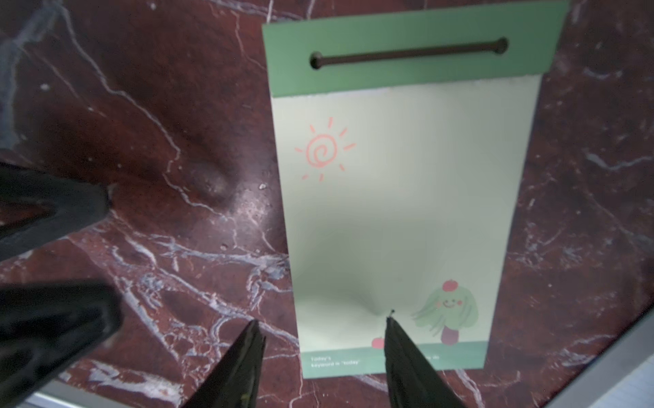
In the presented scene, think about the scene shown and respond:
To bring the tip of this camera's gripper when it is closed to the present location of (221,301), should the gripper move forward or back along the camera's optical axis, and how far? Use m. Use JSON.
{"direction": "forward", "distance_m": 0.025}

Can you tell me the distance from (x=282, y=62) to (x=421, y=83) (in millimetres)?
46

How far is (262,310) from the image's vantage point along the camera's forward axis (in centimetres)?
12.2

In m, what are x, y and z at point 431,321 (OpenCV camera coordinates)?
(0.051, 0.053, 0.107)

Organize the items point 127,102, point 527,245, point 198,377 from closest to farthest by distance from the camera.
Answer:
point 127,102, point 527,245, point 198,377

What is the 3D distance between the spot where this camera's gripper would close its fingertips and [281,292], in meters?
0.032

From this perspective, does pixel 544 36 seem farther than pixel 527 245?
No

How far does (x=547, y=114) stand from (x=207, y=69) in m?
0.139

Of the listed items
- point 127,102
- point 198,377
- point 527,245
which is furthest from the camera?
point 198,377

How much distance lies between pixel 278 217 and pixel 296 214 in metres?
0.020

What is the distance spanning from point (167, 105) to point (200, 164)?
0.079ft

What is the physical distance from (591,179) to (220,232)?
0.563 ft

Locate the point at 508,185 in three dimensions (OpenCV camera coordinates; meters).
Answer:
(0.072, -0.005, 0.088)

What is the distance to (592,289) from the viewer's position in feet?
0.396

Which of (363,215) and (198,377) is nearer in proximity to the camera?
(363,215)

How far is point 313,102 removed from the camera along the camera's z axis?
0.256ft

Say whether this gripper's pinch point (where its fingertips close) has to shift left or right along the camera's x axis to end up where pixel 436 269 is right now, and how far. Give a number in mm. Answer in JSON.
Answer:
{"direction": "right", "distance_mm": 48}

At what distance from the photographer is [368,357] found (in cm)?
11.4

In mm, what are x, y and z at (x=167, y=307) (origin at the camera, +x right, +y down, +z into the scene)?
(-81, 53, 121)

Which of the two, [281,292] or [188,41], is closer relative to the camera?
[188,41]

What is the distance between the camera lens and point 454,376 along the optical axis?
13.8 centimetres

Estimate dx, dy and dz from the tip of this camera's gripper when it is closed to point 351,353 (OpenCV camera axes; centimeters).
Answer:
(1.4, 1.9, 1.8)

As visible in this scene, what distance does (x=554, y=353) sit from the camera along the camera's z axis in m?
0.133

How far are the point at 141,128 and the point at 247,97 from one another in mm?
46

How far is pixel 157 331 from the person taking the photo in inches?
4.93

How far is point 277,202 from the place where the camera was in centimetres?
10.5

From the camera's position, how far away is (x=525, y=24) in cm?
7.0
